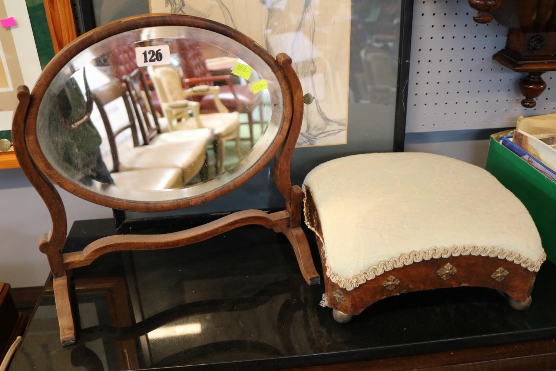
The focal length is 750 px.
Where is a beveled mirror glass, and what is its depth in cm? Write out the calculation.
Position in the image: (159, 114)
Endpoints: (37, 131), (282, 97)
Size in the image = sqrt((282 - 37)^2 + (131 - 97)^2) = 247 px
True size: about 35.6 cm
Distance from the camera = focal length * true size / size in the image = 750 * 35.6 / 247 = 108.1 cm
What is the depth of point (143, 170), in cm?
110.2
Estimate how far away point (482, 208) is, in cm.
105.4
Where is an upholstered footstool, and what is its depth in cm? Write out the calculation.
Position in the image: (417, 229)
Endpoints: (305, 217), (540, 244)
Size in the image = sqrt((540 - 305)^2 + (244 - 217)^2) = 237 px
True size: about 33.0 cm
Distance from the camera = focal length * true size / size in the image = 750 * 33.0 / 237 = 104.4 cm
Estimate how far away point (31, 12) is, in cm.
116.2
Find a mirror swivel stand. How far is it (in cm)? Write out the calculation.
Position in the image: (167, 239)
Endpoints: (40, 237), (301, 190)
Size in the image = sqrt((301 - 40)^2 + (237 - 190)^2) = 265 px
True size: about 39.2 cm
Distance from the camera = focal length * true size / size in the image = 750 * 39.2 / 265 = 110.9 cm
